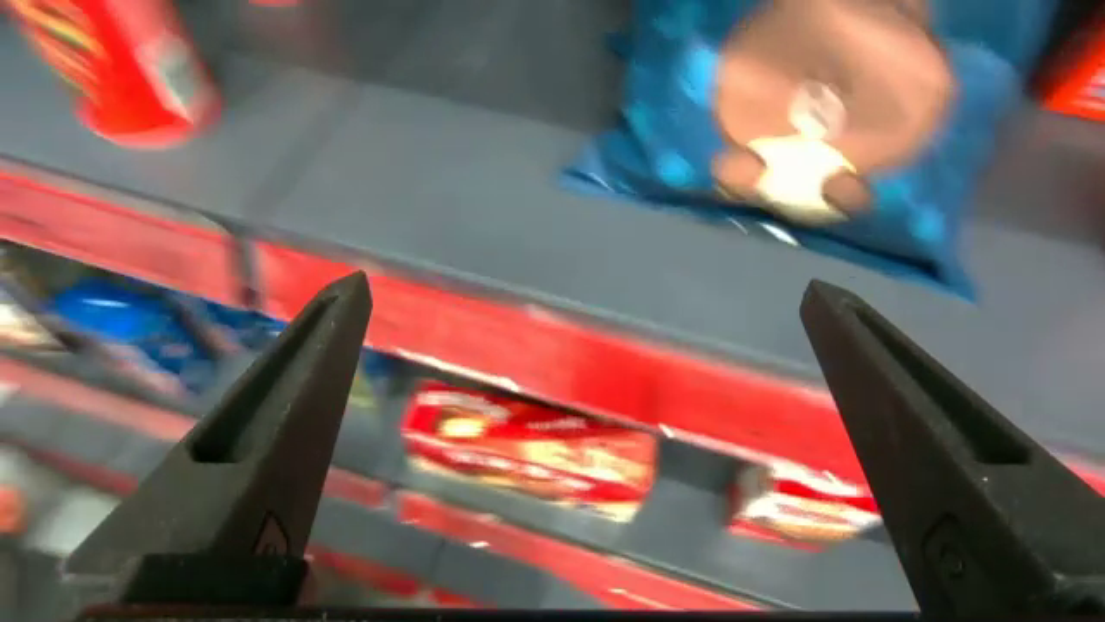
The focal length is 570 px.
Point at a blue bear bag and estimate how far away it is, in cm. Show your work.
Position in the image: (796, 132)
Opposite edges: (626, 41), (994, 143)
Span in the image = √((994 - 626)² + (143 - 41)²) = 382 px
Real span ≈ 15.9 cm
Distance from the camera = focal length × real span / span in the image = 570 × 15.9 / 382 = 23.7 cm
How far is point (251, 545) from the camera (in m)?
0.071
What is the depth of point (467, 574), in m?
0.689
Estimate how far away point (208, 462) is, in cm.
7.7
